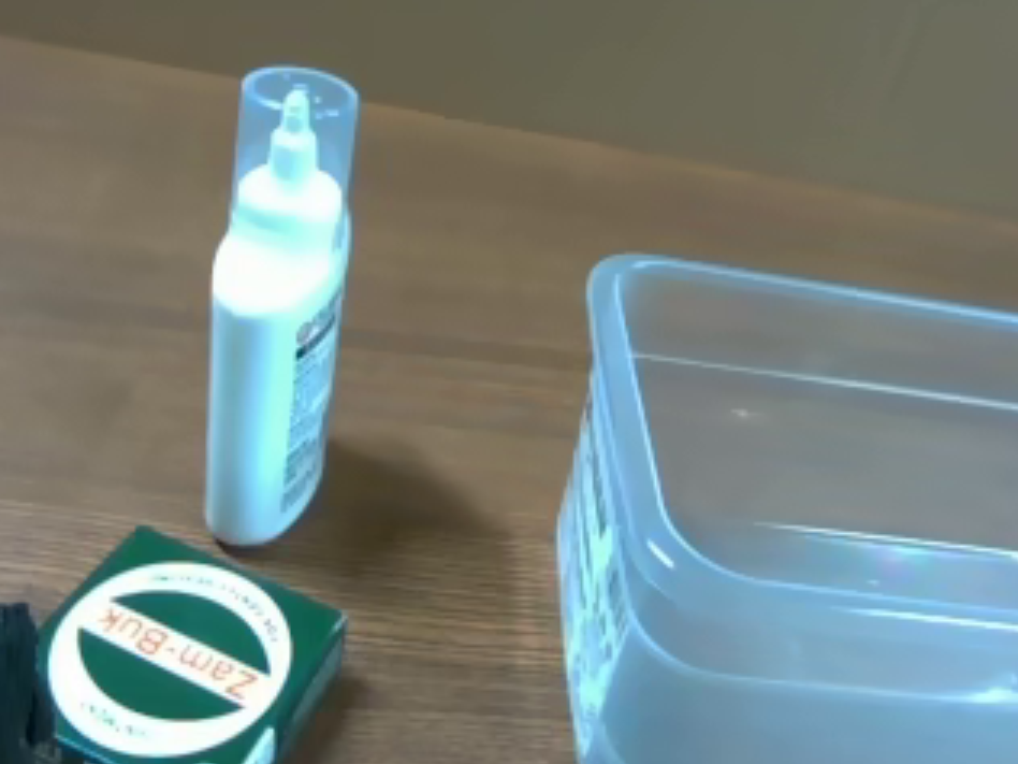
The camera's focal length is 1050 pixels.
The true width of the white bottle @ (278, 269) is 0.03m.
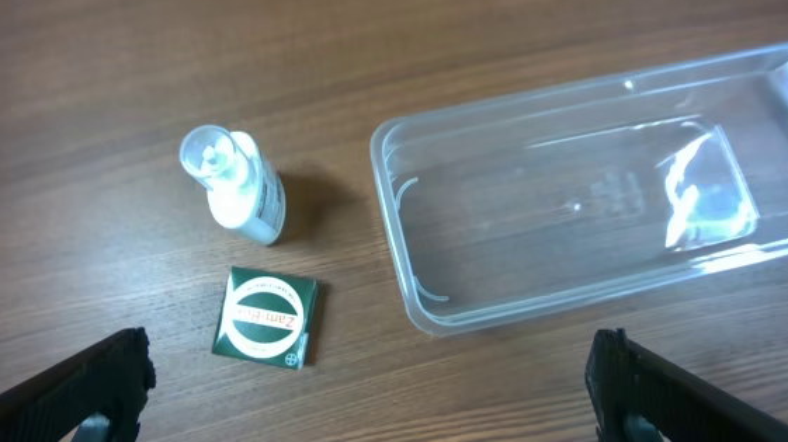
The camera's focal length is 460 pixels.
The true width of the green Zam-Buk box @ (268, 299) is 0.06m.
